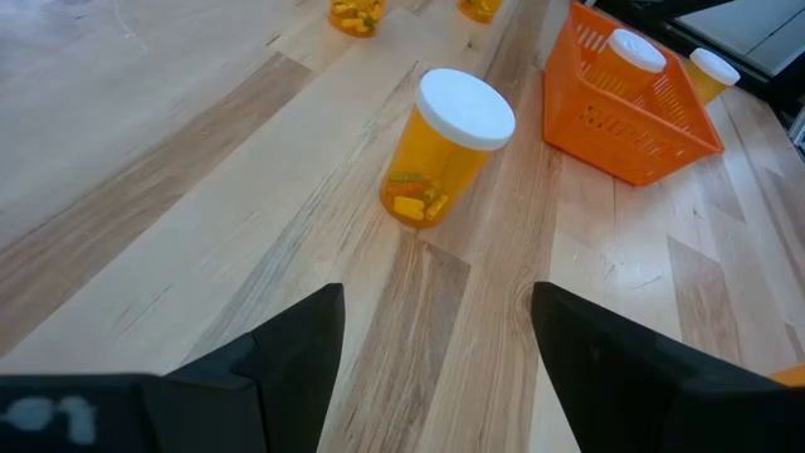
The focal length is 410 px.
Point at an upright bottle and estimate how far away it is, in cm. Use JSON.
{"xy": [443, 151], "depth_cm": 17.1}
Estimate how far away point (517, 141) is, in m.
0.297
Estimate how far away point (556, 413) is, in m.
0.177
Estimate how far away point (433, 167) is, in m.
0.182
